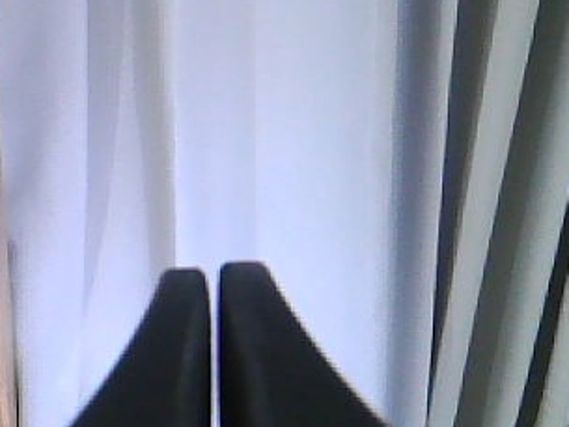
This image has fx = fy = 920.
Pixel (426, 4) lies at roughly 99.2 centimetres from the camera.
In camera coordinates, pixel (129, 165) has a depth of 93.0 centimetres.
Of the pair pixel (165, 323) and pixel (125, 327), the one farther out is pixel (125, 327).
The distance from the camera to pixel (208, 256) is 94.2 centimetres.
Pixel (170, 116) is at a depth of 85.8 centimetres.
Looking through the camera, pixel (459, 321) is about 119.8 centimetres away.
